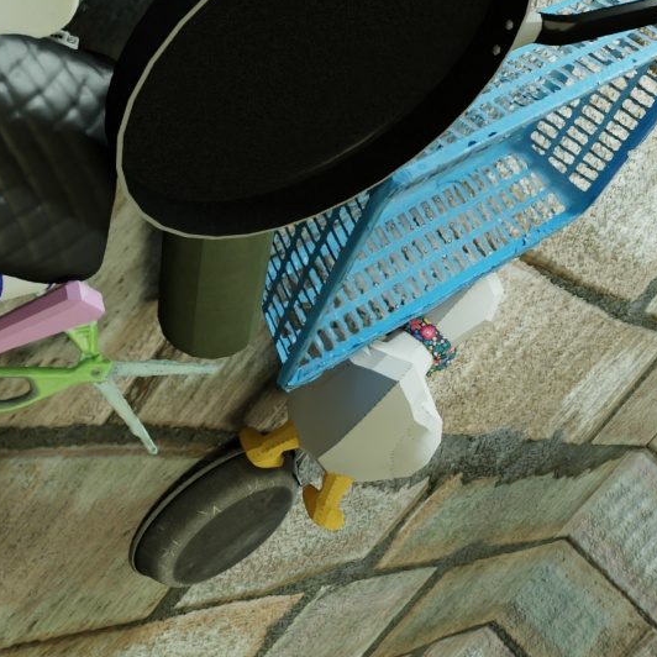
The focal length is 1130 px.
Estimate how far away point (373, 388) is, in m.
0.90
